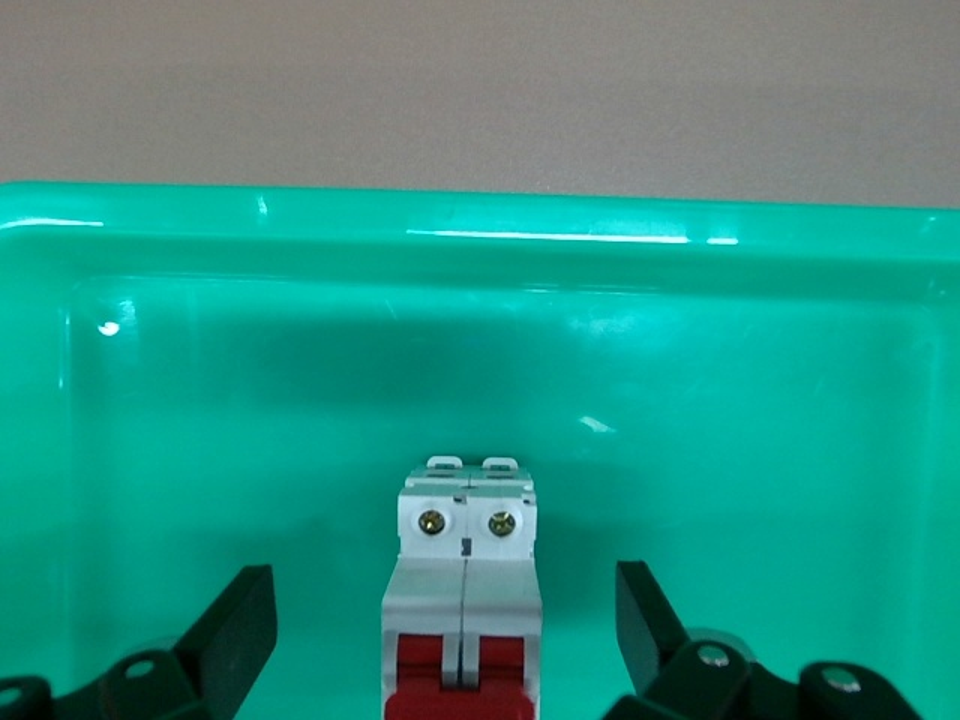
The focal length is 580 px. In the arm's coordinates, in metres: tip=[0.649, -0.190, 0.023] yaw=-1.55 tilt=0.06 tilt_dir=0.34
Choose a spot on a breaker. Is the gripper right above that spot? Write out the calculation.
Breaker: pixel (465, 585)
Going straight down, the gripper lands at: (445, 573)
Gap right in the picture ≈ 0.006 m
Gap up in the picture ≈ 0.008 m (as if seen from straight overhead; perspective puts the point's pixel below the landing spot)
Picture right, in the arm's axes = (cos(yaw), sin(yaw)) = (cos(-1.55), sin(-1.55)) = (0.021, -1.000)
Picture up, in the arm's axes = (-sin(yaw), cos(yaw)) = (1.000, 0.021)
Move = gap right × picture right + gap up × picture up = 0.006 × (0.021, -1.000) + 0.008 × (1.000, 0.021) = (0.008, -0.006) m
New position = tip + move = (0.649, -0.190) + (0.008, -0.006) = (0.657, -0.196) m
Distance to move = √(0.008² + (-0.006)²) = 0.010 m
Lined up (within 0.02 m)? 0.010 < 0.02, so yes
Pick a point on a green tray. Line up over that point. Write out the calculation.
Green tray: pixel (750, 390)
Going straight down, the gripper lands at: (445, 573)
Gap right in the picture ≈ 0.097 m
Gap up in the picture ≈ 0.047 m
Picture right, in the arm's axes = (cos(yaw), sin(yaw)) = (cos(-1.55), sin(-1.55)) = (0.021, -1.000)
Picture up, in the arm's axes = (-sin(yaw), cos(yaw)) = (1.000, 0.021)
Move = gap right × picture right + gap up × picture up = 0.097 × (0.021, -1.000) + 0.047 × (1.000, 0.021) = (0.049, -0.096) m
New position = tip + move = (0.649, -0.190) + (0.049, -0.096) = (0.698, -0.286) m
Distance to move = √(0.049² + (-0.096)²) = 0.108 m
Lined up before moving (within 0.02 m)? 0.108 ≥ 0.02, so no
